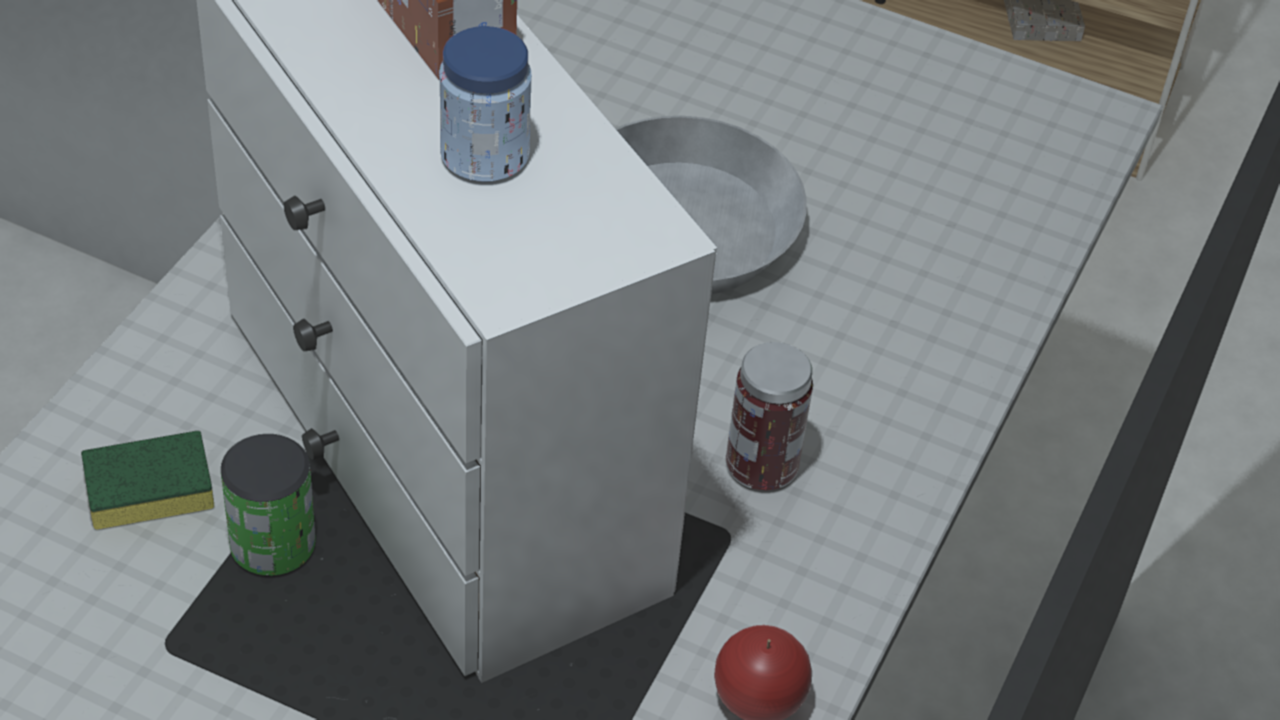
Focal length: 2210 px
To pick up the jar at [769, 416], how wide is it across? Looks like 0.2 ft.
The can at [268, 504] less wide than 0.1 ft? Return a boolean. False
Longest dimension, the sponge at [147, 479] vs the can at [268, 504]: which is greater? It'd be the can.
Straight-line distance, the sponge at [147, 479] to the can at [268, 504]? Looks like 0.5 ft.
